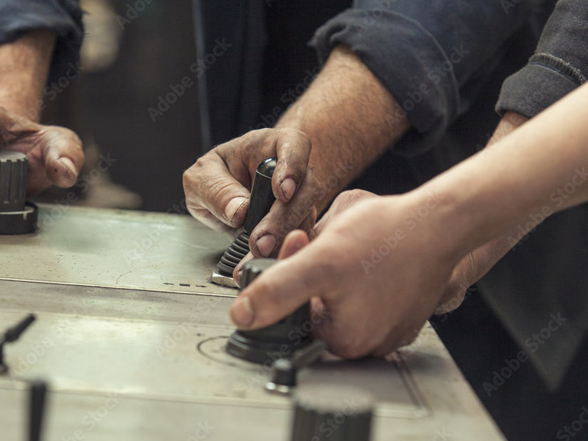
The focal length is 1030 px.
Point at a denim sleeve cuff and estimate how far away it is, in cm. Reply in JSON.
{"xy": [401, 70], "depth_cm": 96.4}
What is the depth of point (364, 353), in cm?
59.7
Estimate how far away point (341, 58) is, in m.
1.020
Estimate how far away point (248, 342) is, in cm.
58.9
